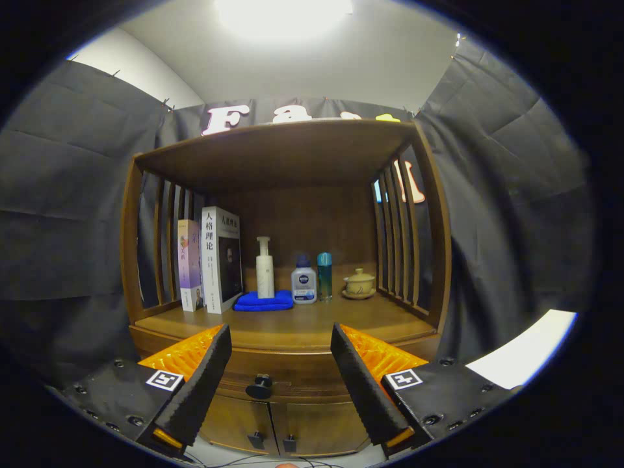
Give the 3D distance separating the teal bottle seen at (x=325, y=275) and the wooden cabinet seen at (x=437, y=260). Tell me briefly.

Around 29.1 cm, point to point.

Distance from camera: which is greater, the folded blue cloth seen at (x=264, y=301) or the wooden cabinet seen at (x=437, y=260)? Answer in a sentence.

The folded blue cloth sits farther back.

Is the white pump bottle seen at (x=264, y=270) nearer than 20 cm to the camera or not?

no

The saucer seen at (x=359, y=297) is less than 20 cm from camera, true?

no

